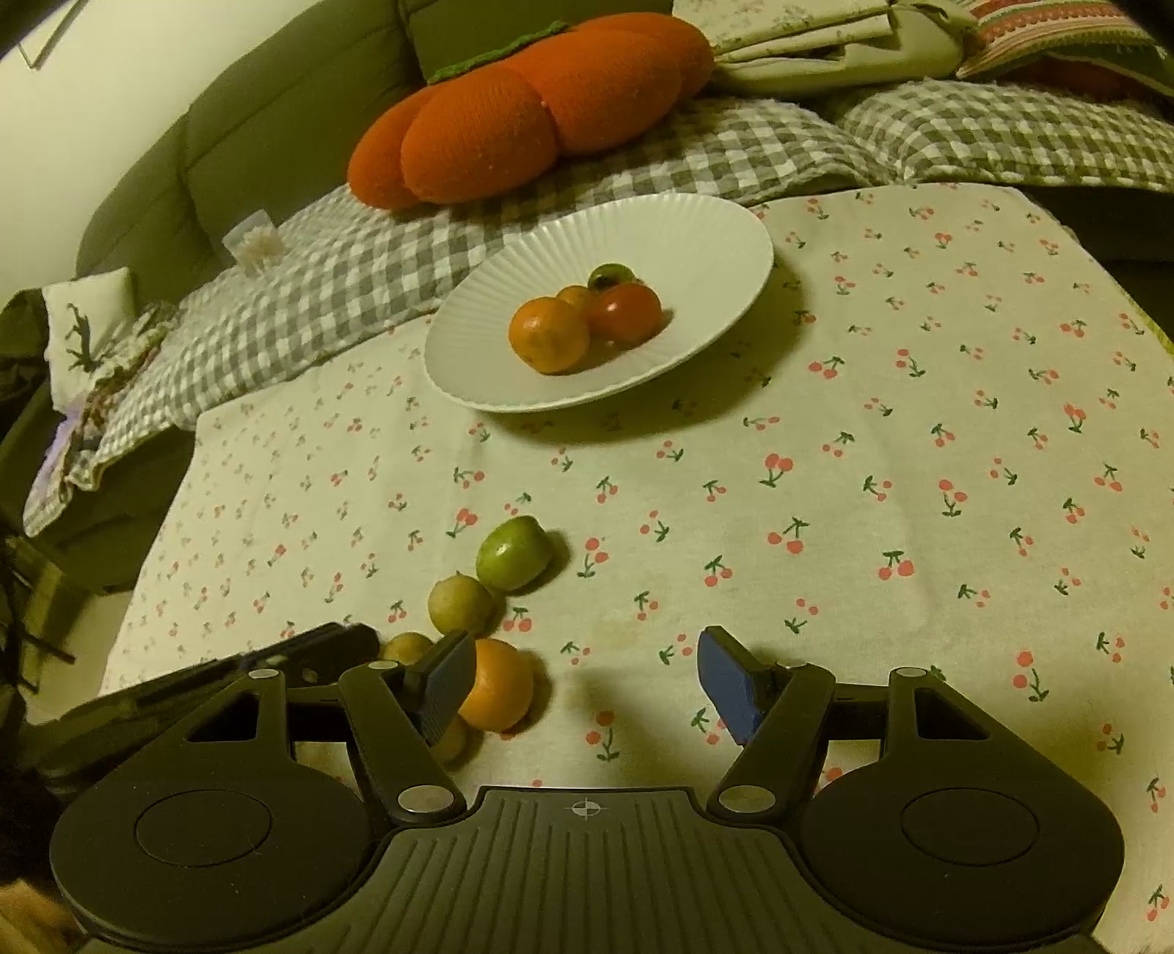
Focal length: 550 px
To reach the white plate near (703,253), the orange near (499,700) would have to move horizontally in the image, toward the right.
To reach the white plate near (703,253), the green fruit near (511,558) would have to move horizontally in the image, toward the right.
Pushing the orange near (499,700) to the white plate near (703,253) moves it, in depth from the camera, farther
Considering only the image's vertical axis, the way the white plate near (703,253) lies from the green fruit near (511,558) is up.
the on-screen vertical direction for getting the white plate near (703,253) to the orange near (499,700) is down
